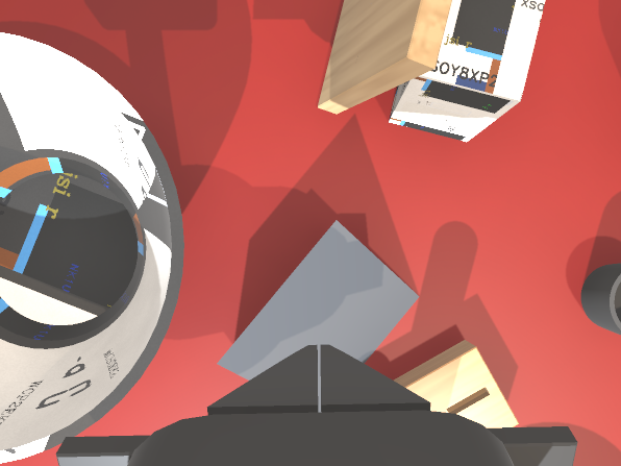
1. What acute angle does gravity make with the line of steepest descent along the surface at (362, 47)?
18°.
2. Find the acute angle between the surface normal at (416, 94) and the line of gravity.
90°.
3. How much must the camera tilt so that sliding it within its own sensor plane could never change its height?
2°.
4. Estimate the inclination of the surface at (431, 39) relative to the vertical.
72°.
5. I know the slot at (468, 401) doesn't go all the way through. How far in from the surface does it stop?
0.6 cm.
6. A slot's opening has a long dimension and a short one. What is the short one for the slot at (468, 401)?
0.4 cm.
